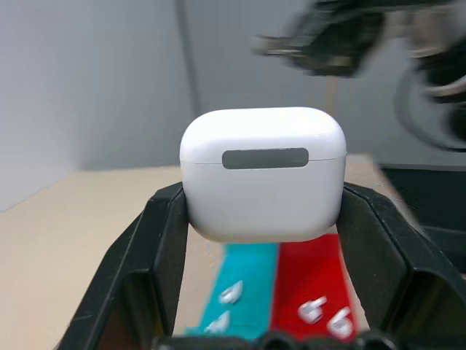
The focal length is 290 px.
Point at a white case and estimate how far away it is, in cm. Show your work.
Position in the image: (275, 195)
Opposite edges: (182, 177), (343, 172)
Size in pixels = √((343 − 182)² + (177 − 172)²) = 161 px
Physical size ≈ 4.8 cm
Depth = focal length × physical size ÷ size in pixels = 290 × 4.8 ÷ 161 = 8.6 cm
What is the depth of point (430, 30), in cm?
25.6
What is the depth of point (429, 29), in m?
0.255
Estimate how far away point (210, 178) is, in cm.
8.5
